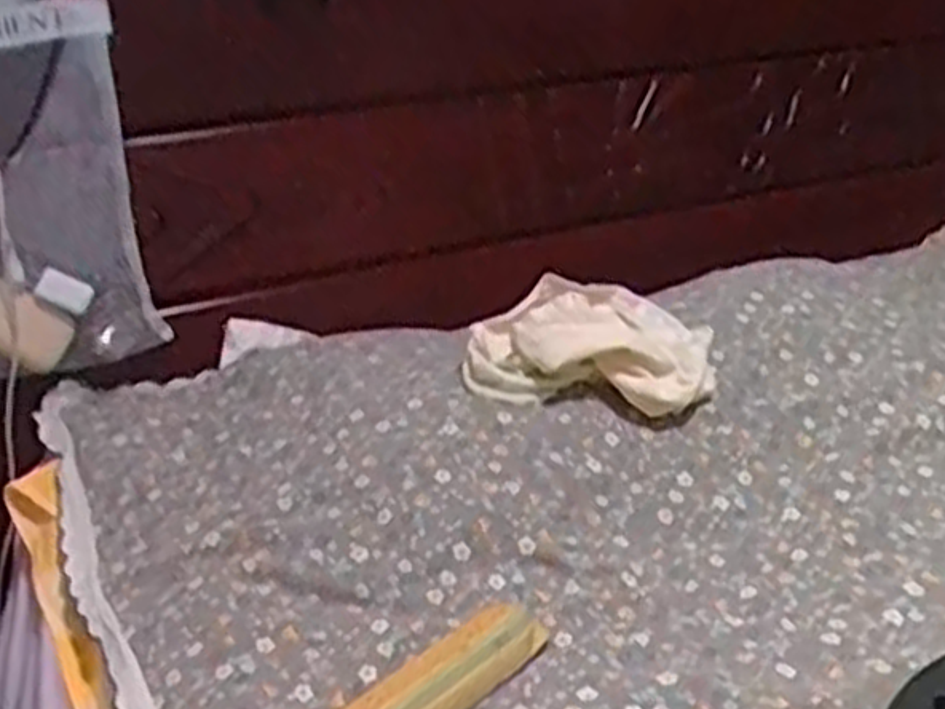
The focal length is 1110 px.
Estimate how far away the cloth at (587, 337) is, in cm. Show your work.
Endpoints: (467, 342), (714, 368)
Actual span ≈ 20.7 cm
Apparent span = sqrt((714 - 467)^2 + (368 - 342)^2) = 248 px
Distance = focal length * actual span / apparent span = 1110 * 20.7 / 248 = 92.6 cm
